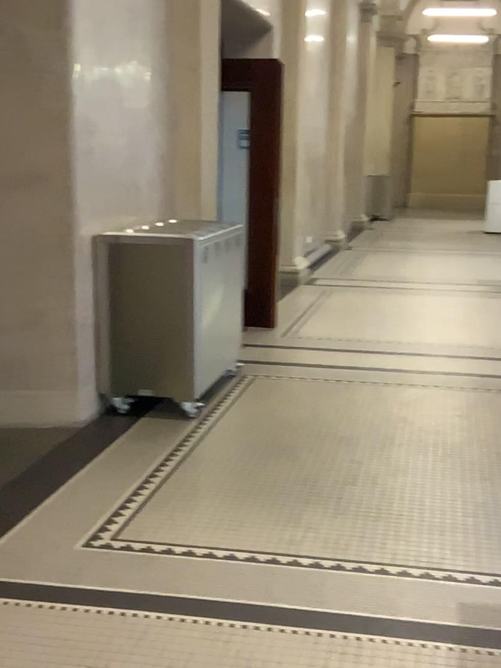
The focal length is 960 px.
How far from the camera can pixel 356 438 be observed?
491 cm

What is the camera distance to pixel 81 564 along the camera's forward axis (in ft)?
11.3

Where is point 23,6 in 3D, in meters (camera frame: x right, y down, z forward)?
(-1.11, -1.60, 4.77)

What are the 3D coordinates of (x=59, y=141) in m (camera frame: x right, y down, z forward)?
(-0.97, -0.97, 4.92)

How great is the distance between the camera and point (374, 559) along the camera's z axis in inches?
137

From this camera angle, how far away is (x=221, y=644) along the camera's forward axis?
2867 mm

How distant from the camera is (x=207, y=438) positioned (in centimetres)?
492

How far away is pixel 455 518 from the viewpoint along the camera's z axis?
3.84m

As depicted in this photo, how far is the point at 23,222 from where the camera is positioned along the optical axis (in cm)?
498

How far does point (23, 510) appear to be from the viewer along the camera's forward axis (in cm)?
392

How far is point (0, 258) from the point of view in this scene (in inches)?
197
